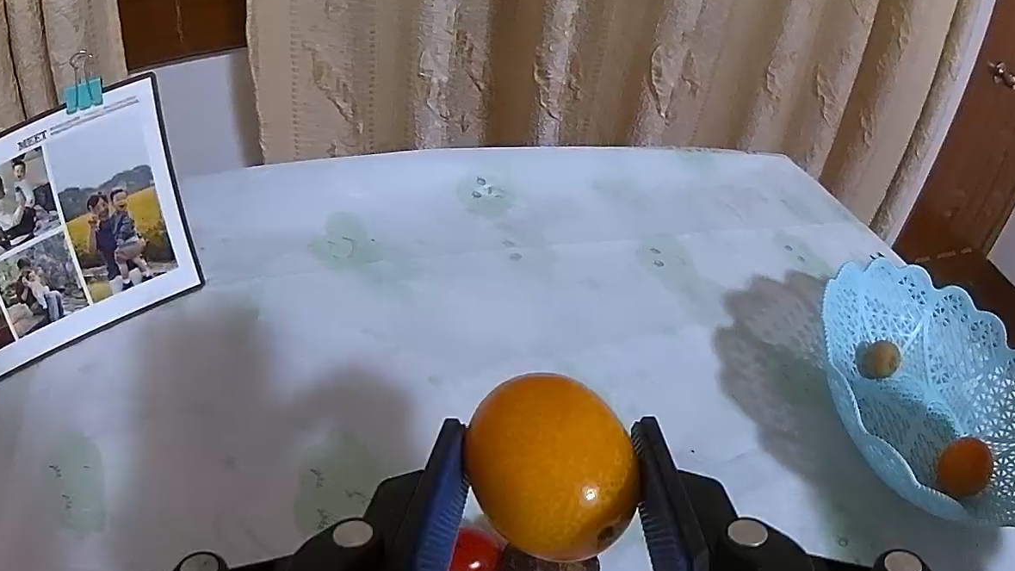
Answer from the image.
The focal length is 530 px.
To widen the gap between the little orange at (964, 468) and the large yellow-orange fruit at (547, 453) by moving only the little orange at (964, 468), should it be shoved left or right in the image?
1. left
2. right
2
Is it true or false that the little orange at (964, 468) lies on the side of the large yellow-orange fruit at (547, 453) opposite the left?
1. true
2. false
1
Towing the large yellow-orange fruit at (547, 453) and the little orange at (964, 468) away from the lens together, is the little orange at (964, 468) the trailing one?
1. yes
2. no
2
